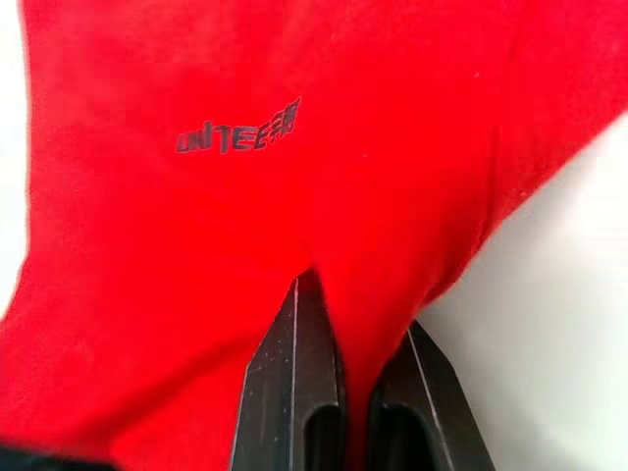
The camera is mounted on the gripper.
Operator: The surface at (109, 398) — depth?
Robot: About 119 mm.
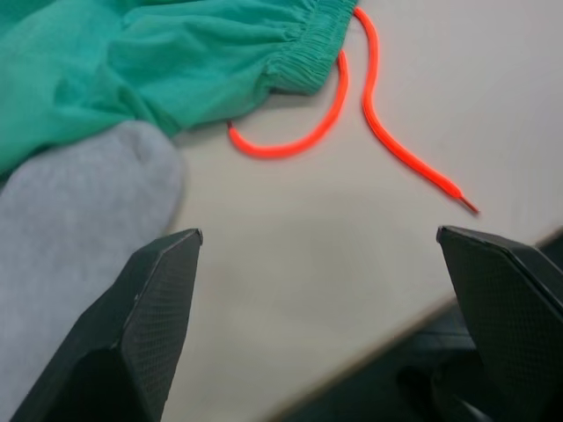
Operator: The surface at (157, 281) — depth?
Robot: About 69 mm.
